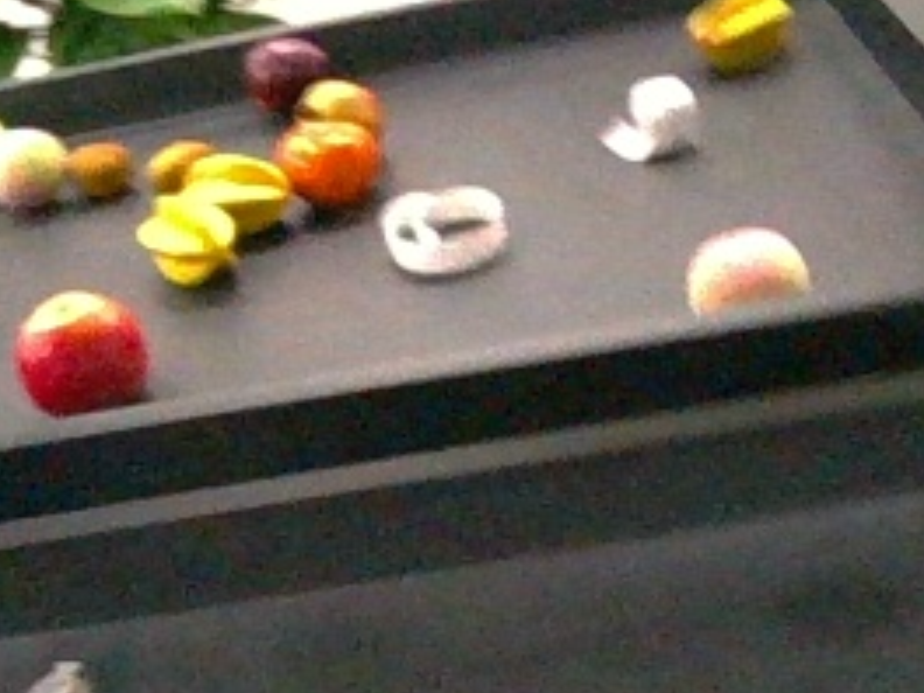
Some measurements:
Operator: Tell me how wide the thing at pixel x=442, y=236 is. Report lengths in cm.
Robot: 10.3 centimetres
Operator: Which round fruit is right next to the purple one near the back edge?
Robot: An orange-coloured fruit
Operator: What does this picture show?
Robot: A blurry view of a dark tray holding scattered fruit, including yellow star-shaped ones, along with a couple of white objects, with some green leaves at the top left.
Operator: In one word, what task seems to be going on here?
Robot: Sorting
